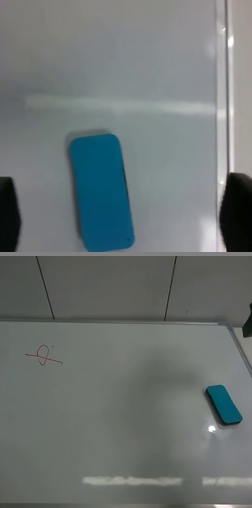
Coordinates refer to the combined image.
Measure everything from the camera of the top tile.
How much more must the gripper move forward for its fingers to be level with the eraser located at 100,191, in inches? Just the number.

6.4

